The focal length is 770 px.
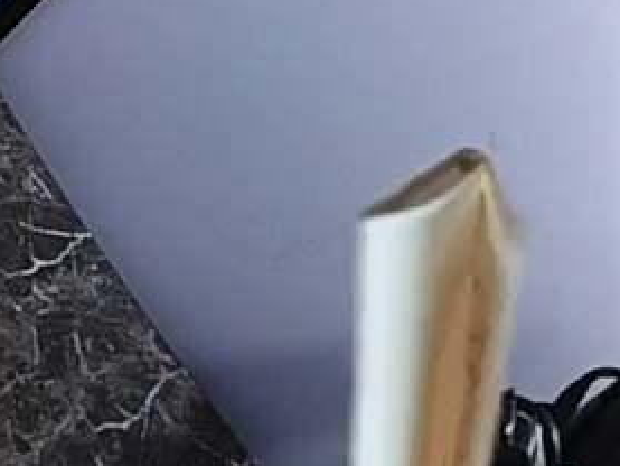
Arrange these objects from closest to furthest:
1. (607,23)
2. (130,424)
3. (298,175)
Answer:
(130,424), (607,23), (298,175)

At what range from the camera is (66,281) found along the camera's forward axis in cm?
70.6

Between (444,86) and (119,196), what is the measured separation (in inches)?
15.47

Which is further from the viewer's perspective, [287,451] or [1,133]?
[287,451]

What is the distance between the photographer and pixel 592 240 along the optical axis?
0.753 metres

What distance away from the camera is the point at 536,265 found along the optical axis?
2.520ft

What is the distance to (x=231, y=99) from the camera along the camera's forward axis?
0.848m

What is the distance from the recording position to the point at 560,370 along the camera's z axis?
2.510ft

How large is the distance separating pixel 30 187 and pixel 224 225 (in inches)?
8.65

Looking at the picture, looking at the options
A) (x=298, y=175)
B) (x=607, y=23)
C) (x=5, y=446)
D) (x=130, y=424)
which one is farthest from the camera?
(x=298, y=175)

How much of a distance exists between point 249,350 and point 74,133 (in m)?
0.336

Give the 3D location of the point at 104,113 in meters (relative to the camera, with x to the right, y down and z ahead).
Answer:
(-0.247, -0.142, 0.891)

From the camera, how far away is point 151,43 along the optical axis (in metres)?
0.873

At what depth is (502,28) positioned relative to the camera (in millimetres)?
769

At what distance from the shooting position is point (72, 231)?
2.560 feet

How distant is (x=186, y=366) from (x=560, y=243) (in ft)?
1.438

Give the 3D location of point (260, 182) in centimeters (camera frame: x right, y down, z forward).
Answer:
(-5.4, -5.5, 84.2)

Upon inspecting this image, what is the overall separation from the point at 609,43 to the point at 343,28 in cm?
28.5

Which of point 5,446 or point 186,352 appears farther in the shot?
point 186,352

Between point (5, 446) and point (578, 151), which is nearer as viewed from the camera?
point (5, 446)

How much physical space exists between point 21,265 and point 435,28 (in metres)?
0.478

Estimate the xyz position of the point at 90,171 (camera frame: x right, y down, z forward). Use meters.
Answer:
(-0.263, -0.073, 0.897)

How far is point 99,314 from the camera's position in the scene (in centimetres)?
71.7
